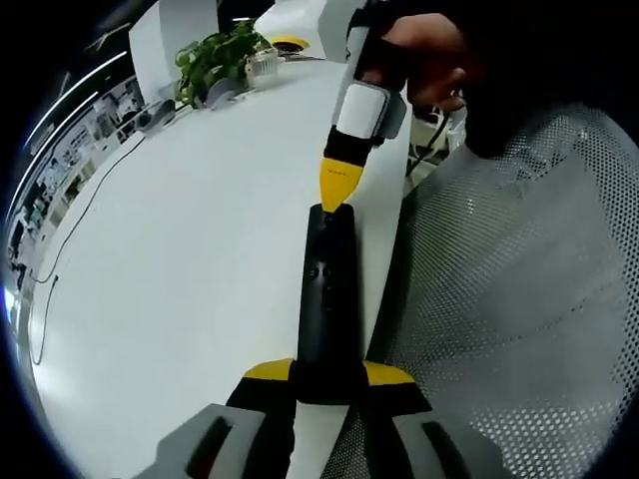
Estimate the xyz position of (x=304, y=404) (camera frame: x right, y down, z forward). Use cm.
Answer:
(-1.6, 9.4, 10.9)

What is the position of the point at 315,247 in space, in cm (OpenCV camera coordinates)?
(-1.0, -0.5, 14.1)

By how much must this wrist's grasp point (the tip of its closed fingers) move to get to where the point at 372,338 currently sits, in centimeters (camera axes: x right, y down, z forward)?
(3.3, 0.7, 1.3)

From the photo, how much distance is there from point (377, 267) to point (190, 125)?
0.556 metres

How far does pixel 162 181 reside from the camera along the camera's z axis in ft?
0.789

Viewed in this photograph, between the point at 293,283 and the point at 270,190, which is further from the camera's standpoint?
the point at 270,190

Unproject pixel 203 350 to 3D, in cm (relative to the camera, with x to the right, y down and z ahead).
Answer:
(-9.4, 7.0, 12.5)

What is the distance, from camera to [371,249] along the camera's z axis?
16.8 centimetres

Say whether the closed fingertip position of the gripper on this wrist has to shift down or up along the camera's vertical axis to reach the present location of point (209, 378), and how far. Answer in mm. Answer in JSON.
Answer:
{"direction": "down", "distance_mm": 37}

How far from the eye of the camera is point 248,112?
0.354 metres

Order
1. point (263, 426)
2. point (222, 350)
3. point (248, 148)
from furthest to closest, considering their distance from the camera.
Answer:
point (248, 148) > point (222, 350) > point (263, 426)

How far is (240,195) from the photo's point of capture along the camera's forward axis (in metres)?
0.206

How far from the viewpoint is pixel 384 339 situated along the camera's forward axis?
0.138 meters

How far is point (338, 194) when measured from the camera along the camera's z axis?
5.41 inches

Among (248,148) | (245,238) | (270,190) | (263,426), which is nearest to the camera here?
(263,426)

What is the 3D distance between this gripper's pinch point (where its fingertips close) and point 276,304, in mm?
44

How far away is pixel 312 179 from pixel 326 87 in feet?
1.445

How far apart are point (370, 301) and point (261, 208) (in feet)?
0.438

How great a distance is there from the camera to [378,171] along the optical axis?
22.2cm

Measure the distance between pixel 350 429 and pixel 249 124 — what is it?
44.1cm

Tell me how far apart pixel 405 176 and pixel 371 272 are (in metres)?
0.134

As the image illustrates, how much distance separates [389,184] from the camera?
0.211 metres

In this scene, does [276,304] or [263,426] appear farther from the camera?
[276,304]

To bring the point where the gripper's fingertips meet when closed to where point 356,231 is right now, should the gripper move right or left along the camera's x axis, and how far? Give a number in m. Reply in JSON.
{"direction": "right", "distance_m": 0.026}

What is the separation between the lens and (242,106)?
386mm

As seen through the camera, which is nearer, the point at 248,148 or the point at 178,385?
the point at 178,385

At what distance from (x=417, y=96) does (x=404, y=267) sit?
132 mm
